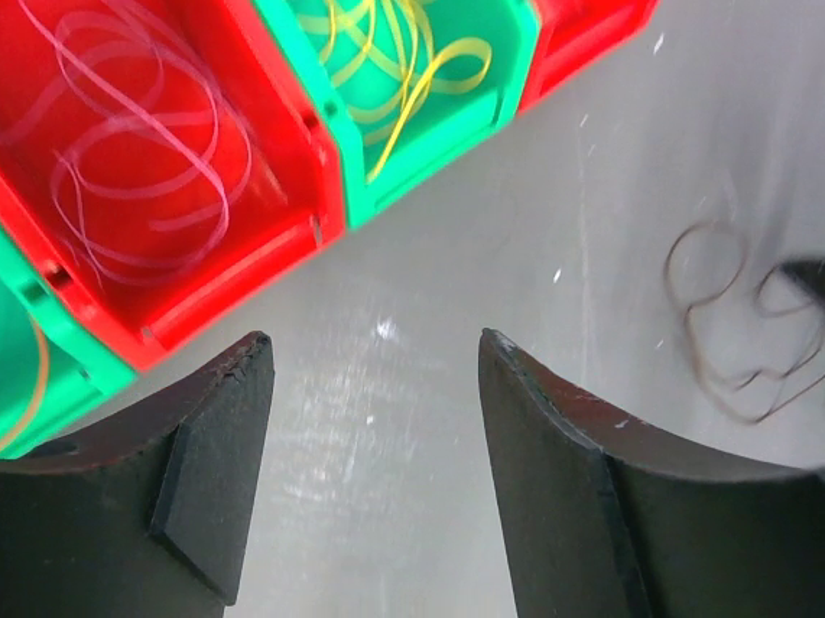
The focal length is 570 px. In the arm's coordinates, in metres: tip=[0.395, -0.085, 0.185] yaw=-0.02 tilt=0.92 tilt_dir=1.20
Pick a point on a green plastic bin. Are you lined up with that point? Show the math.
Green plastic bin: pixel (486, 3)
Where the gripper would land if it went straight down: (251, 300)
Error right in the picture ≈ 0.099 m
Error up in the picture ≈ 0.144 m
Picture right, in the arm's axes = (cos(yaw), sin(yaw)) = (cos(-0.02), sin(-0.02)) = (1.000, -0.020)
Picture up, in the arm's axes = (-sin(yaw), cos(yaw)) = (0.020, 1.000)
Move = error right × picture right + error up × picture up = 0.099 × (1.000, -0.020) + 0.144 × (0.020, 1.000) = (0.102, 0.142) m
Target = tip + move = (0.395, -0.085) + (0.102, 0.142) = (0.497, 0.057) m
Distance to move = √(0.102² + 0.142²) = 0.175 m
Lined up (within 0.02 m)? 0.175 ≥ 0.02, so no
